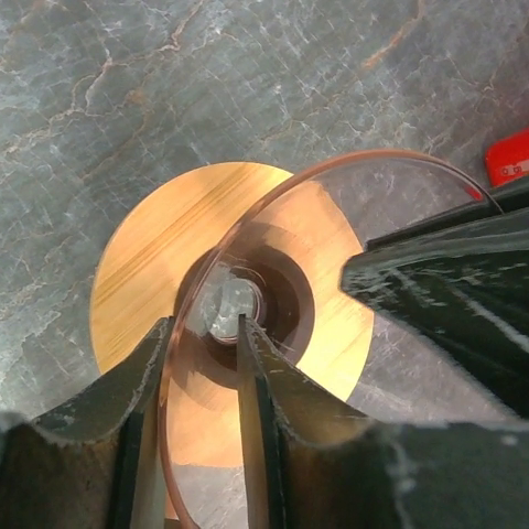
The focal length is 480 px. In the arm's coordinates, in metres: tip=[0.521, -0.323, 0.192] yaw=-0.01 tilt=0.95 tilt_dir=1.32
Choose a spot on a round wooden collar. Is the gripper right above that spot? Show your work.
Round wooden collar: at (146, 254)
Spot straight below the gripper: (125, 302)
Gap right in the image ≈ -0.013 m (measured parallel to the ground, though from here the point appears right of the landing spot)
Gap up in the image ≈ 0.024 m
Image right, in the arm's axes = (cos(yaw), sin(yaw)) = (cos(-0.01), sin(-0.01)) = (1.000, -0.010)
Image up, in the arm's axes = (-sin(yaw), cos(yaw)) = (0.010, 1.000)
Move = gap right · image right + gap up · image up = -0.013 · (1.000, -0.010) + 0.024 · (0.010, 1.000) = (-0.013, 0.024) m
Goal = tip + move = (0.521, -0.323) + (-0.013, 0.024) = (0.508, -0.299) m
Distance to move = √((-0.013)² + 0.024²) = 0.027 m
Lined up (within 0.02 m)? 0.027 ≥ 0.02, so no
